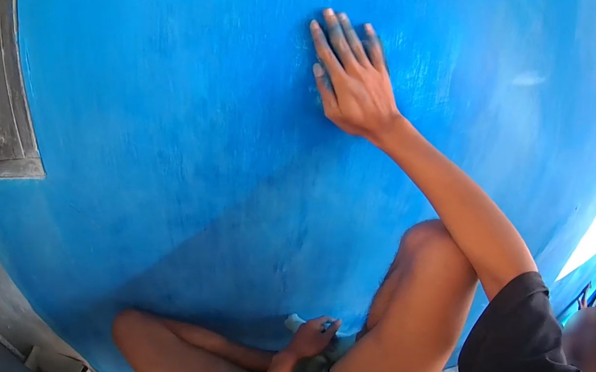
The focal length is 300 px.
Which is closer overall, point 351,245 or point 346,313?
point 351,245

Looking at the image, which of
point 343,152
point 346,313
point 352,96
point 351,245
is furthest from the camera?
point 346,313

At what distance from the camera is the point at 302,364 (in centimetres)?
53.3

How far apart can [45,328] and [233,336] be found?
0.686 metres

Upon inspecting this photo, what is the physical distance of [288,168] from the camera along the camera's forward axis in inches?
17.30

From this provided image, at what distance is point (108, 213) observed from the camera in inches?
17.38

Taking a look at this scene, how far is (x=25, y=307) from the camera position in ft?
1.896

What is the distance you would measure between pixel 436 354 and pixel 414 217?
0.850 ft

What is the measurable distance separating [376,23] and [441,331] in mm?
391

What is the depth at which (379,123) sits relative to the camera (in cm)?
36.2

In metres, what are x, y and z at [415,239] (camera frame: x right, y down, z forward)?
(0.144, 0.062, 0.338)

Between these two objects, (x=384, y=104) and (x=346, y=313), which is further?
(x=346, y=313)

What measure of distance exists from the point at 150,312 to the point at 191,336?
14.5 centimetres

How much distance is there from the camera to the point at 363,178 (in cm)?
46.5

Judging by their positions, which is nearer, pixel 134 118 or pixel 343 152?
pixel 134 118

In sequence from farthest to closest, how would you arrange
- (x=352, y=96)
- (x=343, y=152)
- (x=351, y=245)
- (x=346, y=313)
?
(x=346, y=313) > (x=351, y=245) > (x=343, y=152) > (x=352, y=96)

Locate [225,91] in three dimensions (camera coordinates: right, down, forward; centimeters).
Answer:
(-9.1, -12.5, 36.7)

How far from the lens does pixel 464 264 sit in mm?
289

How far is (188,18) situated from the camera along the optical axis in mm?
308

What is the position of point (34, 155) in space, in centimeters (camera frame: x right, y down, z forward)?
(-44.9, -6.2, 36.6)

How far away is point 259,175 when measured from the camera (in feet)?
1.447

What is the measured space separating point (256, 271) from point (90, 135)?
0.382 metres

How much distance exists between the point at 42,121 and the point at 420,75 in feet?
1.912
